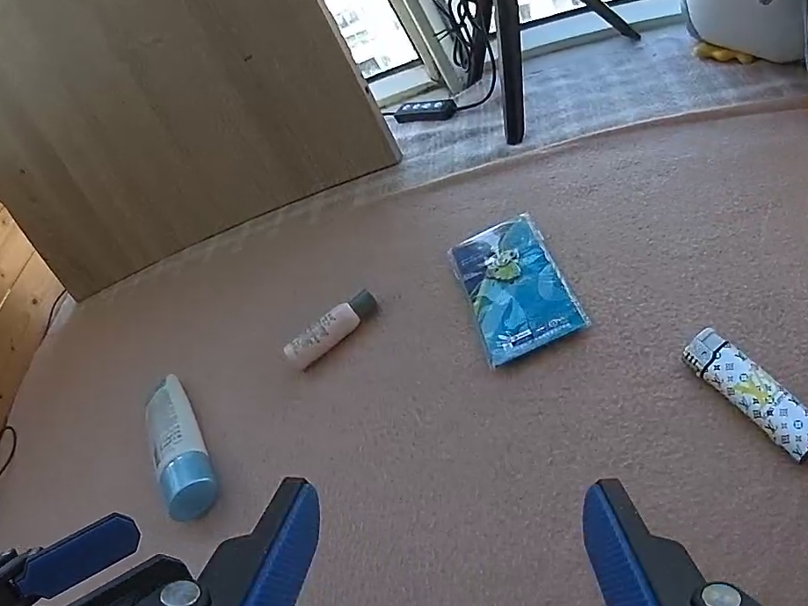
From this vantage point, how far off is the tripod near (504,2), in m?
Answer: 0.366 meters
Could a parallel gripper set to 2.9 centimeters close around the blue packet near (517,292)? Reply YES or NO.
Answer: NO
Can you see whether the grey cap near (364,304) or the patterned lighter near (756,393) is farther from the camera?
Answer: The grey cap
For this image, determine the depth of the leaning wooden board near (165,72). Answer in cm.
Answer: 42.1 centimeters
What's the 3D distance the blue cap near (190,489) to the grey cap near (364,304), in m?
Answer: 0.169 meters
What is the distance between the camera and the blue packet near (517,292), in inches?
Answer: 12.5 inches
